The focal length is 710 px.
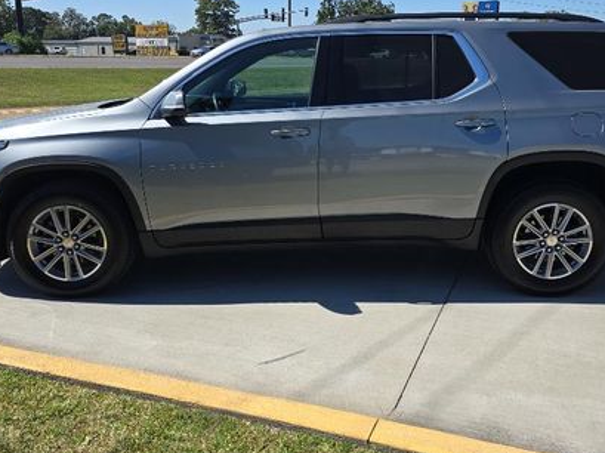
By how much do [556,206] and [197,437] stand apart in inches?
110

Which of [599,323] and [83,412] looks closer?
[83,412]

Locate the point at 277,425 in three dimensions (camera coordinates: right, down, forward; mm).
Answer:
(-110, 885, 3232)

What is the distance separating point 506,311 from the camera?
4.52m

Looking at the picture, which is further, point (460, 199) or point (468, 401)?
point (460, 199)

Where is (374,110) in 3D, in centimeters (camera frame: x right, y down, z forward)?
(47, -75, 454)

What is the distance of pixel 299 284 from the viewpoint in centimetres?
504

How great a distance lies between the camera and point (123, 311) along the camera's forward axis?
15.3 feet

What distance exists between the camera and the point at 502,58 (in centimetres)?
459

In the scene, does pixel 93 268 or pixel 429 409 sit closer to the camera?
pixel 429 409

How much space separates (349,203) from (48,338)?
200 centimetres

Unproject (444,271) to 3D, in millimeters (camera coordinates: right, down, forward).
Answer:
(1062, 336, 5302)

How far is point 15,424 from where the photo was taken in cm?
328

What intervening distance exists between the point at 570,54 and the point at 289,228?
220cm

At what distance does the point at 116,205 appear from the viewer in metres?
4.76

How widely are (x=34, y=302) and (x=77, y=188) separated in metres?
0.83

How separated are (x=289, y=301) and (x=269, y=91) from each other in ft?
4.61

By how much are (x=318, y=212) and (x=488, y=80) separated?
141 cm

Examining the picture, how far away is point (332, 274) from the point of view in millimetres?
5246

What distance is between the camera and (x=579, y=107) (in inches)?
177

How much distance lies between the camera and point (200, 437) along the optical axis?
3127 millimetres
